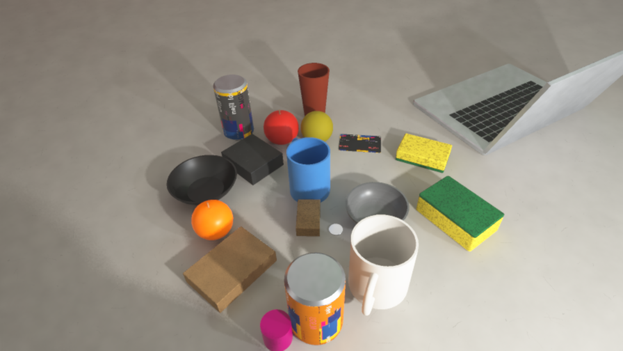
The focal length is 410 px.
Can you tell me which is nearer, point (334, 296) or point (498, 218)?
point (334, 296)

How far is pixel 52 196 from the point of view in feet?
2.463

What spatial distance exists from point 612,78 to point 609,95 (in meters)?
0.166

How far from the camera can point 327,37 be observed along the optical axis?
120.3 cm

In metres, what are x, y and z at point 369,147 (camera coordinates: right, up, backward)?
(0.118, 0.056, -0.826)

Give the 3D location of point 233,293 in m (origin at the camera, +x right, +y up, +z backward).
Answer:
(-0.110, -0.168, -0.578)

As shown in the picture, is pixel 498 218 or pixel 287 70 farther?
pixel 287 70

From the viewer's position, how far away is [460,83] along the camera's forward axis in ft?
3.199

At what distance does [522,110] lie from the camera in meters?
0.683

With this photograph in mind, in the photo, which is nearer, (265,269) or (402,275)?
(402,275)

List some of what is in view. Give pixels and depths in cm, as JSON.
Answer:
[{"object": "sponge", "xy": [459, 212], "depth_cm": 64.3}, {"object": "card", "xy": [360, 143], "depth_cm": 83.7}, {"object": "mug", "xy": [309, 175], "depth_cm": 66.9}, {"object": "laptop", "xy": [507, 94], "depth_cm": 93.5}]

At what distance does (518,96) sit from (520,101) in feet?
0.063

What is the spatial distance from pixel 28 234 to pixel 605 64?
101.4 centimetres

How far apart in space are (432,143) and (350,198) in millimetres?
219

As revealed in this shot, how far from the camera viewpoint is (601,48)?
1107mm

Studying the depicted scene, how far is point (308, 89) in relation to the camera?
838 millimetres

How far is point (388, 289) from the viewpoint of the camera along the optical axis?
535 mm

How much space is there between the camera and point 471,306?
1.873ft
